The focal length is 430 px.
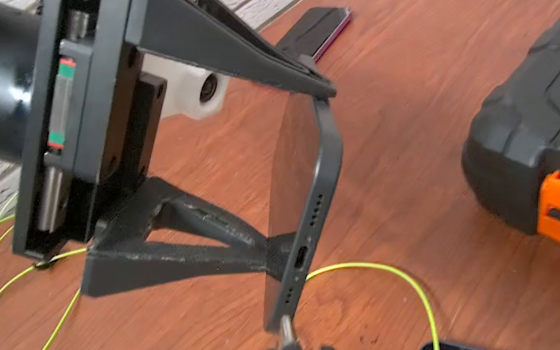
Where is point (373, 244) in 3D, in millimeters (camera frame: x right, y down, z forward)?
(67, 44, 311)

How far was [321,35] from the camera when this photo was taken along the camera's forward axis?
0.515 m

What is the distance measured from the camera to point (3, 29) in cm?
15.2

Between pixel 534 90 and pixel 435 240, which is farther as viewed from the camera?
pixel 435 240

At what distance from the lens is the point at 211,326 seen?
319 millimetres

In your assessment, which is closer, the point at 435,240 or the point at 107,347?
the point at 435,240

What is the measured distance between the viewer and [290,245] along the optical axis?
0.489 feet

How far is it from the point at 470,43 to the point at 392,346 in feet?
0.966

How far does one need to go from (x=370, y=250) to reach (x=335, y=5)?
370mm

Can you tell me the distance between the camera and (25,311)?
1.304 feet

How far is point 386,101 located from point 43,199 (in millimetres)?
315

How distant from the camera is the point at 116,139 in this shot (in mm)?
154

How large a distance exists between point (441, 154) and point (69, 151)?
0.908 ft

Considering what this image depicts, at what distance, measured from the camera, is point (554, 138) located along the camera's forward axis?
0.739 feet

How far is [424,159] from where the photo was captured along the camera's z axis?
0.343 metres

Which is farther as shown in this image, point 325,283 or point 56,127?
point 325,283

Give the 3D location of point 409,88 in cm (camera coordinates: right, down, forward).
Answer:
(12.5, -7.9, 40.4)

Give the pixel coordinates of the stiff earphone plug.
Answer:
(287, 332)
